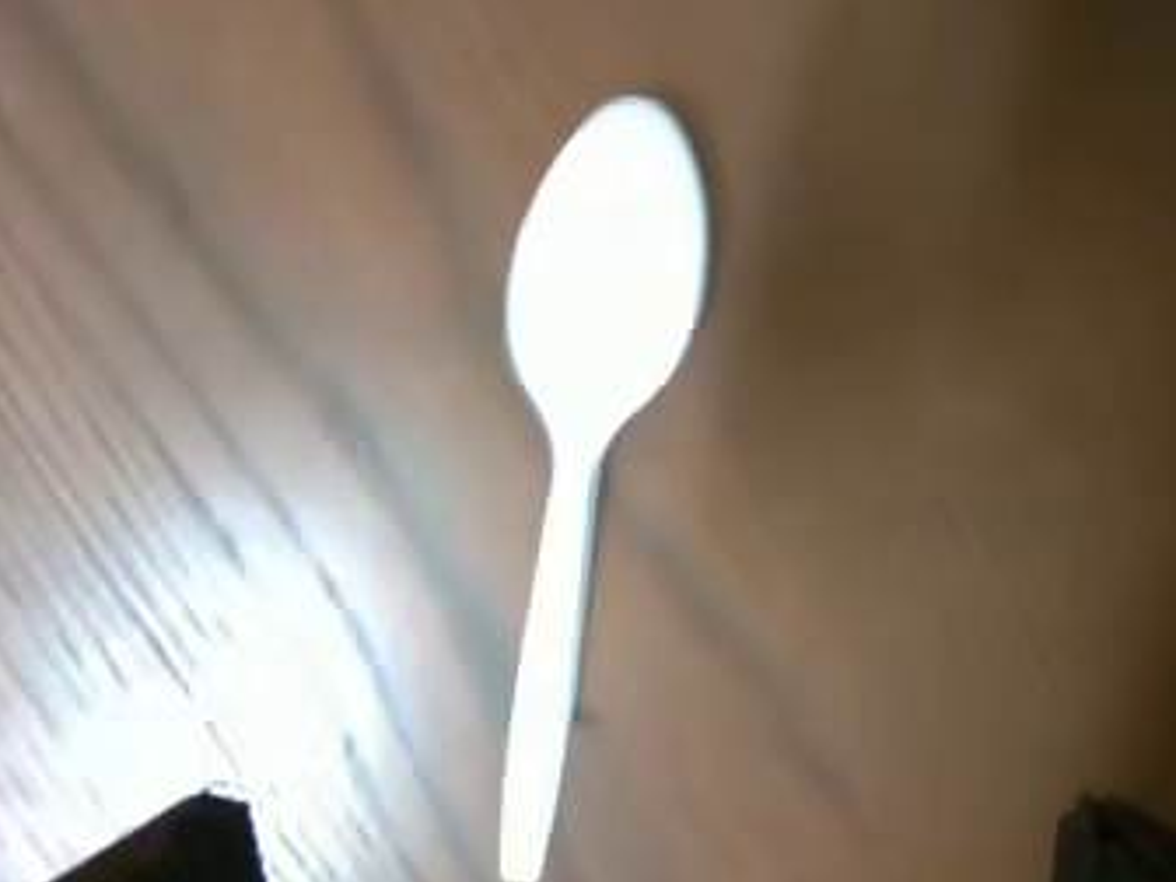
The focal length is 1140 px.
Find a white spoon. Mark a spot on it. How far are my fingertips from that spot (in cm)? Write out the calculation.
Where the fingertips would meet: at (633, 859), depth ≈ 9.5 cm
White spoon: at (610, 250), depth ≈ 24.0 cm
Ahead = object depth − fingertip depth = 24.0 − 9.5 = 14.5 cm
Right of the fingertips ≈ -0.6 cm
Down from the fingertips ≈ -7.7 cm
Total distance = √(ahead² + right² + down²) = √(14.5² + (-0.6)² + (-7.7)²) = 16.4 cm
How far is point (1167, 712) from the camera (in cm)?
26.3
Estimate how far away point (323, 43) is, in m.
0.240
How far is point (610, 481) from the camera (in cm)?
25.2
